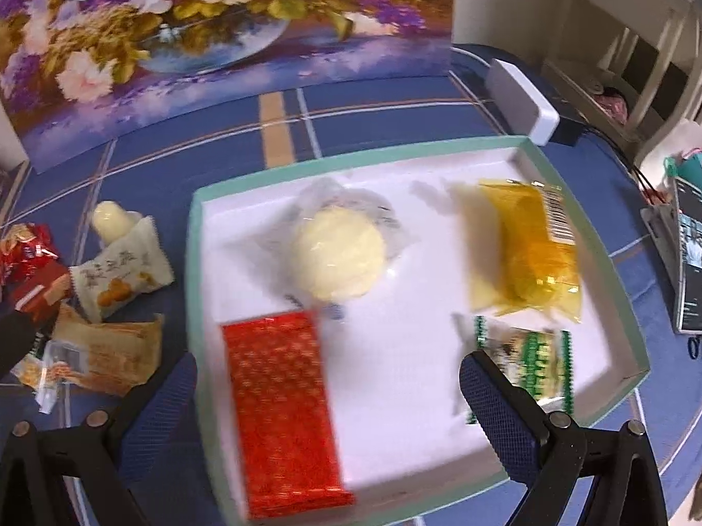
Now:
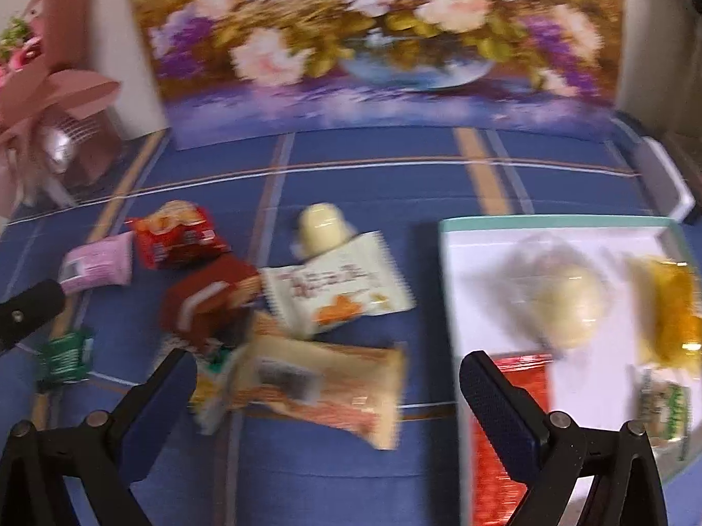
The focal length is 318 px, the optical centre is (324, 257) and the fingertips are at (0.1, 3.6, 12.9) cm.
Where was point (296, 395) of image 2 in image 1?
[76, 368]
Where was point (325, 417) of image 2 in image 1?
[100, 385]
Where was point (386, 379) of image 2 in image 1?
[144, 349]
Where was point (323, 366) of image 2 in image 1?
[92, 342]
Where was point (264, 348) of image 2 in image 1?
[56, 332]
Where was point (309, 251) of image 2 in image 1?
[105, 245]
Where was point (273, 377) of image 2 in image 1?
[59, 354]
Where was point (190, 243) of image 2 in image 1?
[30, 257]
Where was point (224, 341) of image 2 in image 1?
[45, 333]
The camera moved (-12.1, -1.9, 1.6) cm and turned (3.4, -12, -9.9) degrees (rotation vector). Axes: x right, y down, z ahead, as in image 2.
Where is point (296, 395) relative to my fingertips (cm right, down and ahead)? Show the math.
Same point in image 1: (76, 368)
Lens distortion: too large to triangulate
Depth by eye ≈ 16.0 cm
Right of the camera ≈ -1.5 cm
Down from the camera ≈ 7.4 cm
Offset = (right, down, depth) - fingertips = (-1.5, 7.4, 16.0) - (0.1, 3.6, 12.9) = (-1.6, 3.8, 3.1) cm
Between the fingers? no
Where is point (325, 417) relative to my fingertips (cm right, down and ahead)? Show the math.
Same point in image 1: (100, 385)
Lens distortion: too large to triangulate
Depth by eye ≈ 15.9 cm
Right of the camera ≈ 0.0 cm
Down from the camera ≈ 8.8 cm
Offset = (right, down, depth) - fingertips = (0.0, 8.8, 15.9) - (0.1, 3.6, 12.9) = (-0.1, 5.2, 3.0) cm
Between the fingers? no
